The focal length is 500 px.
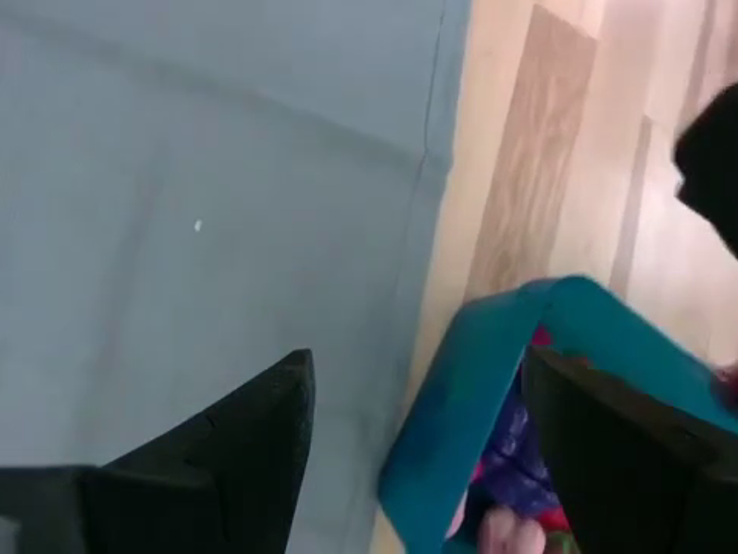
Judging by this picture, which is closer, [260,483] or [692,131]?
[260,483]

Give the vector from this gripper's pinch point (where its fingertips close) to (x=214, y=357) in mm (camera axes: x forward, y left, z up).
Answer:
(86, 71, -11)

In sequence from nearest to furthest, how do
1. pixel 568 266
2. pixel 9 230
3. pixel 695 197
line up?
pixel 695 197, pixel 9 230, pixel 568 266

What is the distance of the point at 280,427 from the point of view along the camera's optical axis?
79 mm

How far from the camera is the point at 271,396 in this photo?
0.080 metres

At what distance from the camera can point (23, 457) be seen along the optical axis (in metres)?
0.169

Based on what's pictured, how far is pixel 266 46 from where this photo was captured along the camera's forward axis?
8.14 inches

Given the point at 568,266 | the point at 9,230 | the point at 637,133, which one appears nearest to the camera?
the point at 9,230

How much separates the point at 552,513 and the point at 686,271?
0.587 feet

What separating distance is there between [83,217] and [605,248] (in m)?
0.255

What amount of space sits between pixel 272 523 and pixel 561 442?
0.051 metres

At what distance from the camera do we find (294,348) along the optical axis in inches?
8.17

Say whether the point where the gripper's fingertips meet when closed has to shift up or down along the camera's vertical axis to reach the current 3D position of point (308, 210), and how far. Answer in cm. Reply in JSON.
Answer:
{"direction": "up", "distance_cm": 4.8}

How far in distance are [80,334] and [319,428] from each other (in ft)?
0.323

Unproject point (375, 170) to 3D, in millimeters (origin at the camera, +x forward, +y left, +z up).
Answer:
(224, -3, 48)

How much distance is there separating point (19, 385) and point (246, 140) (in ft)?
0.397

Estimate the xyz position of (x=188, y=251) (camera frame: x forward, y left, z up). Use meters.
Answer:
(0.192, 0.070, 0.010)

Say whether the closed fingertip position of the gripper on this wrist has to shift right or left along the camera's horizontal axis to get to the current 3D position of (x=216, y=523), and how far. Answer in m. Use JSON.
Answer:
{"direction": "left", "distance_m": 0.028}

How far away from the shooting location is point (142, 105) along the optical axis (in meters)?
0.188

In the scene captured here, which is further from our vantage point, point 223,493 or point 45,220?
point 45,220

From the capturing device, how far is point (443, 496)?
0.567 ft

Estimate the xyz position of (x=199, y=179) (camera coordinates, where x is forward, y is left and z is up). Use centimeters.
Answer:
(19.5, 6.6, 3.8)

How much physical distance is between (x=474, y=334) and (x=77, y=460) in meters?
0.158

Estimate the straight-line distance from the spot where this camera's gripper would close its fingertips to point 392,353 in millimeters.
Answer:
116

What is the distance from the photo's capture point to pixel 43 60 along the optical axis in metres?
0.175

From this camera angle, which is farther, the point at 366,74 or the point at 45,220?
the point at 366,74

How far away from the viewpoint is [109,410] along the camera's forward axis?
18.0cm
